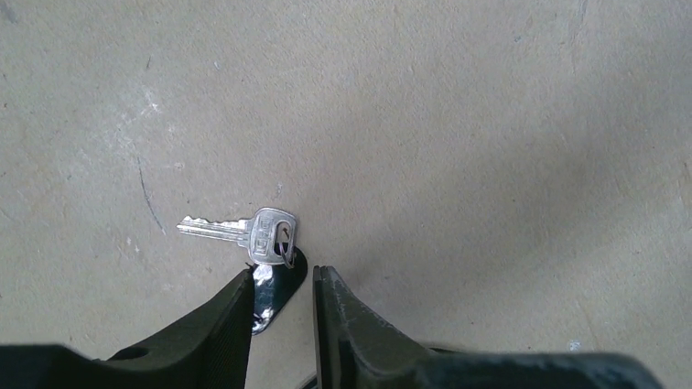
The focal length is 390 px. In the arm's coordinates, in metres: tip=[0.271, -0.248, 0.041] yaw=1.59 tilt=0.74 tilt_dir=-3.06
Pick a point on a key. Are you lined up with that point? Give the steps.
Key: pixel (251, 232)
Spot straight below the gripper: (294, 256)
Offset right in the picture ≈ -0.019 m
Offset up in the picture ≈ 0.010 m
Picture right, in the arm's axes = (cos(yaw), sin(yaw)) = (cos(1.59), sin(1.59)) = (-0.019, 1.000)
Picture up, in the arm's axes = (-sin(yaw), cos(yaw)) = (-1.000, -0.019)
Move = offset right * picture right + offset up * picture up = -0.019 * (-0.019, 1.000) + 0.010 * (-1.000, -0.019) = (-0.010, -0.019) m
Target = tip + move = (0.271, -0.248) + (-0.010, -0.019) = (0.261, -0.267) m
Distance to move = sqrt((-0.010)^2 + (-0.019)^2) = 0.021 m
Lined up (within 0.02 m)? 0.021 >= 0.02, so no
